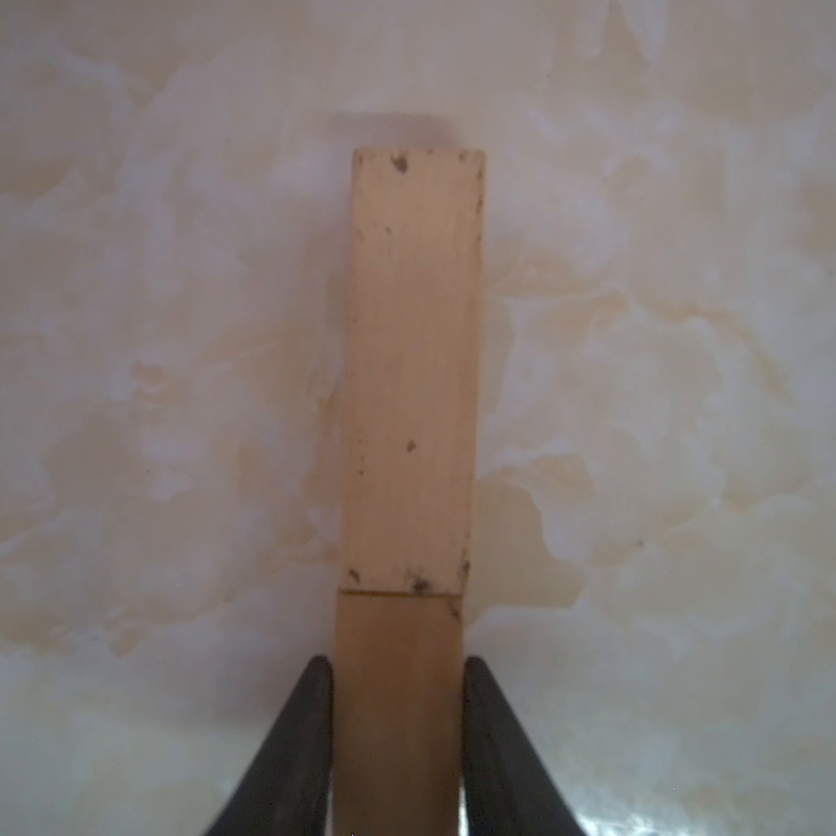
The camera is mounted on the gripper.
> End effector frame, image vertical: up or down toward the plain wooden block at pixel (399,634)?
up
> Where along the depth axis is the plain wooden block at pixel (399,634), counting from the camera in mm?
80
